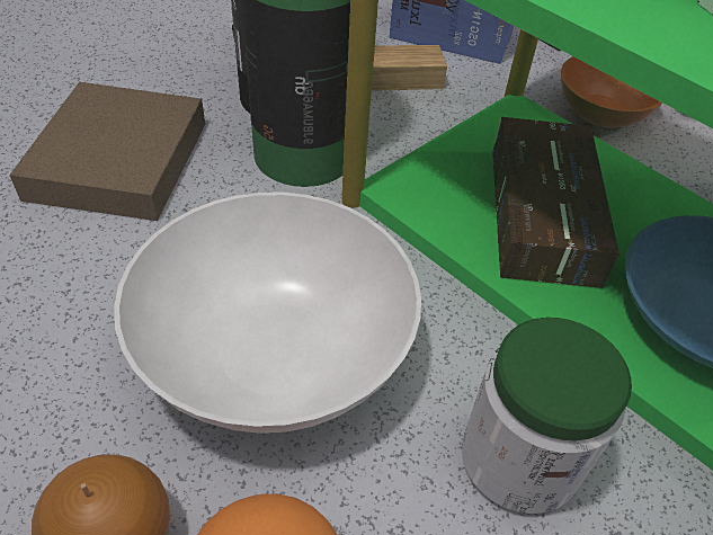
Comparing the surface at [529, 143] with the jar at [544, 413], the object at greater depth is the surface at [529, 143].
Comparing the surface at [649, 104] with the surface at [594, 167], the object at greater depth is the surface at [649, 104].
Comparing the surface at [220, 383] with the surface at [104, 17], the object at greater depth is the surface at [104, 17].
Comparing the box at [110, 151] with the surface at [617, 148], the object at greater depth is the surface at [617, 148].
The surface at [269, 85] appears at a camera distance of 52.0 cm.
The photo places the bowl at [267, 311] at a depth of 48.7 cm.
